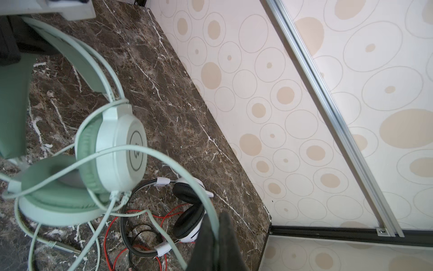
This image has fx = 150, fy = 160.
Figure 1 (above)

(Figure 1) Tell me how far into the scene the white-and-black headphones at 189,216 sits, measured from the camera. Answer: Estimated at 42.2cm.
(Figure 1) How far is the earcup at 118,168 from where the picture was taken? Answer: Close to 16.2cm.
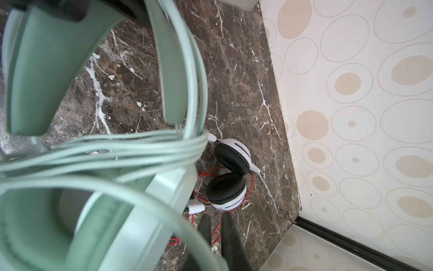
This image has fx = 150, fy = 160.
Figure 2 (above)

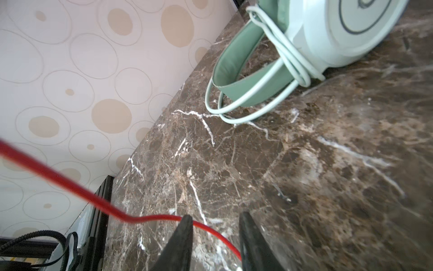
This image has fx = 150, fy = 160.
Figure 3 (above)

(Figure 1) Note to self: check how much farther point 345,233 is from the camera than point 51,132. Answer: By about 24.3cm.
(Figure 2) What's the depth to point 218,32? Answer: Roughly 42.6cm from the viewpoint.
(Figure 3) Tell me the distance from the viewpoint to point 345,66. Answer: Close to 15.4cm.
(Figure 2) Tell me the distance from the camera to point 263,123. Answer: 53.7cm or so.
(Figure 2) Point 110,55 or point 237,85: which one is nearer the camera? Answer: Point 110,55, it seems.
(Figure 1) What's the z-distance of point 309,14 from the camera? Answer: Maybe 41.8cm.
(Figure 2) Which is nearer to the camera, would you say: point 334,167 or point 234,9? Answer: Point 234,9 is closer to the camera.
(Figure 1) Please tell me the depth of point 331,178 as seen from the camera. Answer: 55.3cm from the camera.
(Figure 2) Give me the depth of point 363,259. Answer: Around 52.4cm.
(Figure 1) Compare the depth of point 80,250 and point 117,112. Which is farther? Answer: Point 80,250 is the farther one.
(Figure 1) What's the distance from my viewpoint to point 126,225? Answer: Maybe 36.9cm.
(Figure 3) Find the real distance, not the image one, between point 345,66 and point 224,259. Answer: They're about 21.3cm apart.
